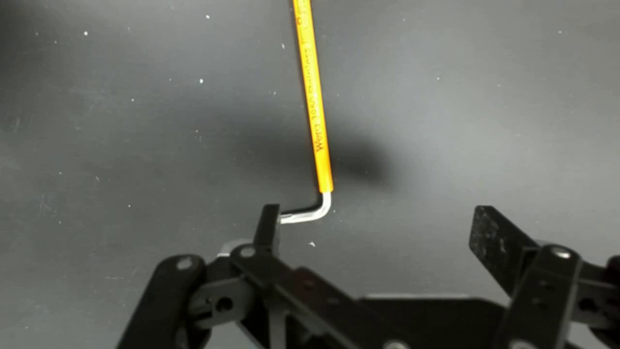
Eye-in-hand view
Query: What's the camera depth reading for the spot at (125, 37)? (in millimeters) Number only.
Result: 173
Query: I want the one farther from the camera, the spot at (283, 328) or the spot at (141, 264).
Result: spot at (141, 264)
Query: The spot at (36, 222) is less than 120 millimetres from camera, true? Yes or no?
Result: no
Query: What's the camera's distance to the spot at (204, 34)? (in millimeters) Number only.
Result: 177
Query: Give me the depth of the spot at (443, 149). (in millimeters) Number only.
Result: 210
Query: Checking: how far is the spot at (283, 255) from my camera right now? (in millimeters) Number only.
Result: 223
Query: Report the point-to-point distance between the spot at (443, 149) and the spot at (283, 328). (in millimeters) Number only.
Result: 153
